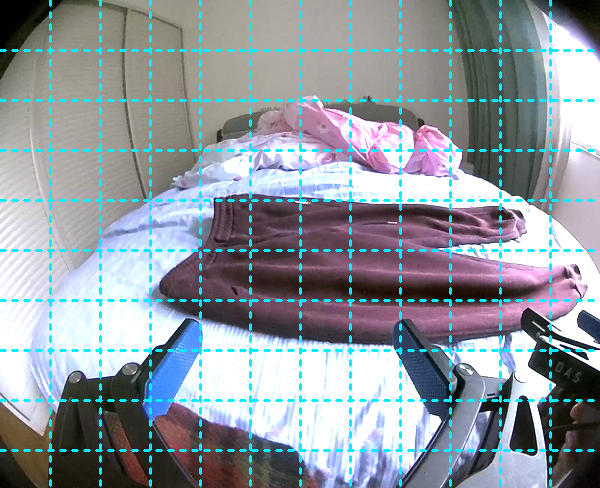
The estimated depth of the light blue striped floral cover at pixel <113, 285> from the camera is 16.2 inches.
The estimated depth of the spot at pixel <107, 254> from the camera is 21.8 inches.
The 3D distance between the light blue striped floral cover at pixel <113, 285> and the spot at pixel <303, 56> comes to 92.1 inches.
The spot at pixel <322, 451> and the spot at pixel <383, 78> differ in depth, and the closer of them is the spot at pixel <322, 451>.
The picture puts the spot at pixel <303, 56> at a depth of 62.6 inches.
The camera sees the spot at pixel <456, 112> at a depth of 62.9 inches.
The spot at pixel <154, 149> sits 60.3 inches from the camera.
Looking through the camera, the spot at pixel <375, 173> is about 30.0 inches away.
